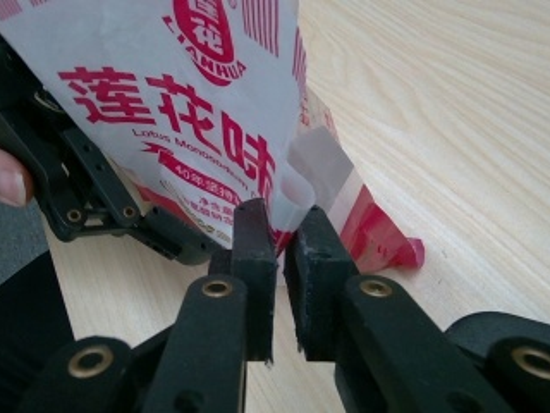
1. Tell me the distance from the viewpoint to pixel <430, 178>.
22.7 cm.
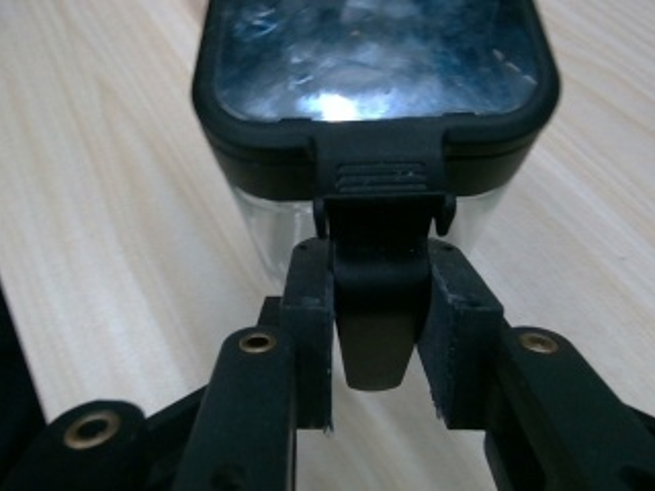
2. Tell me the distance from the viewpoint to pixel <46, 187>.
18.8 cm.
